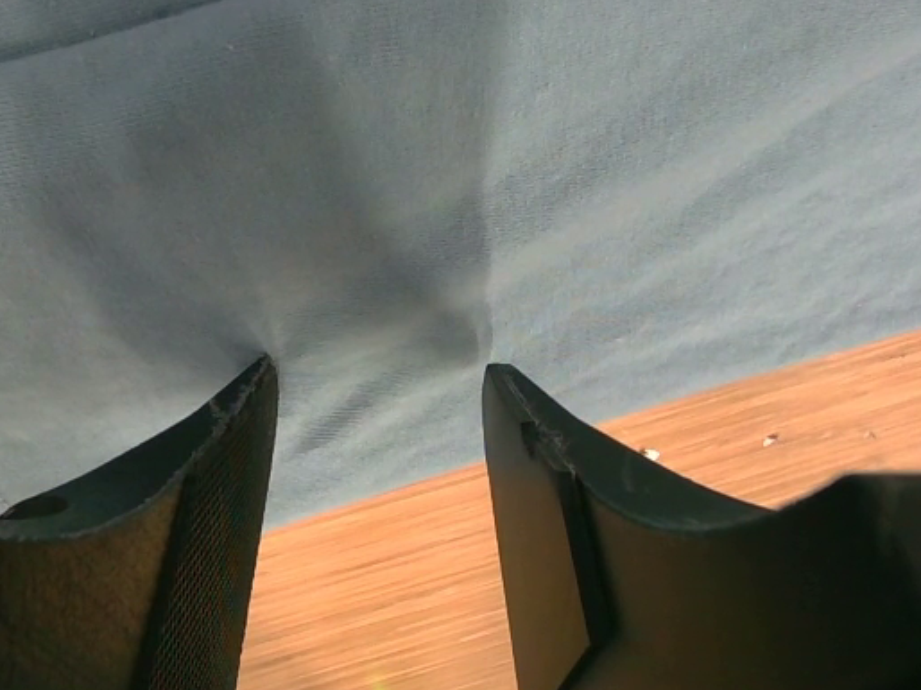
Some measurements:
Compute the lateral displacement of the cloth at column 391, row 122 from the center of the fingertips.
0.2 cm to the right
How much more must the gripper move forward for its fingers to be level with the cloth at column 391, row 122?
about 1.3 cm
